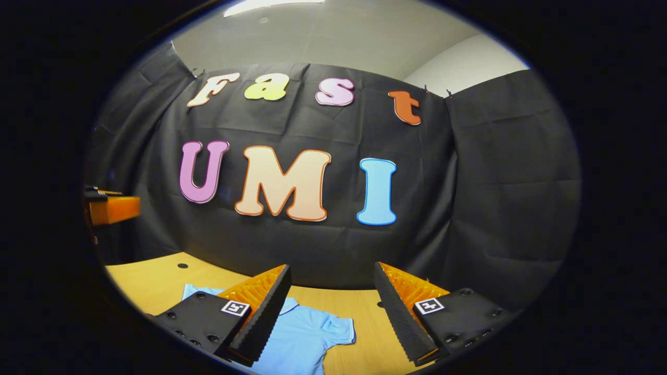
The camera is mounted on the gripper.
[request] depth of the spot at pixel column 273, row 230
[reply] 57.6 centimetres.
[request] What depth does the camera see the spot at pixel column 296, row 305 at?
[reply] 41.6 centimetres.
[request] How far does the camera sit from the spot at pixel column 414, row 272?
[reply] 65.1 centimetres.
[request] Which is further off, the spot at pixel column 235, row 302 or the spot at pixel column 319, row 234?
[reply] The spot at pixel column 319, row 234.
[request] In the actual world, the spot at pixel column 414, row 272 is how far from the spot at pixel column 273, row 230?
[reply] 68.1 centimetres.
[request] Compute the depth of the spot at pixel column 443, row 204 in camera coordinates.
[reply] 71.8 centimetres.
